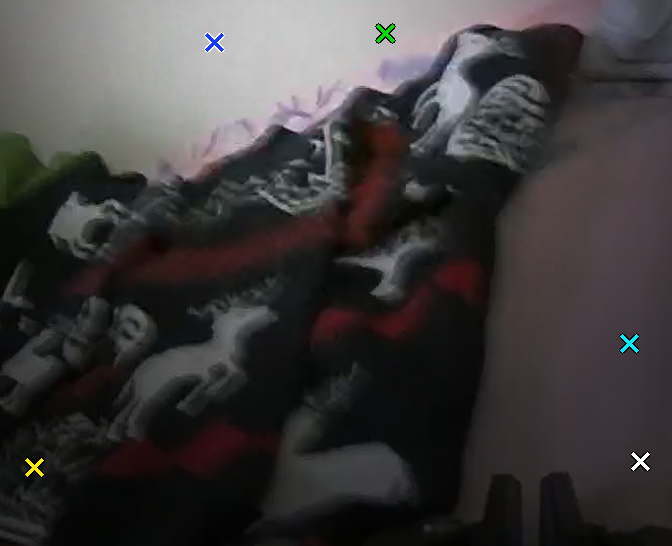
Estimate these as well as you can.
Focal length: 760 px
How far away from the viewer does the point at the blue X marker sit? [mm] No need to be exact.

About 595 millimeters.

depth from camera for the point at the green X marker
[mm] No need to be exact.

About 538 millimeters.

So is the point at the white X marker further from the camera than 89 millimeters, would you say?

Yes.

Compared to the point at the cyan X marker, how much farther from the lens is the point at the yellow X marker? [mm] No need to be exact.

About 111 millimeters.

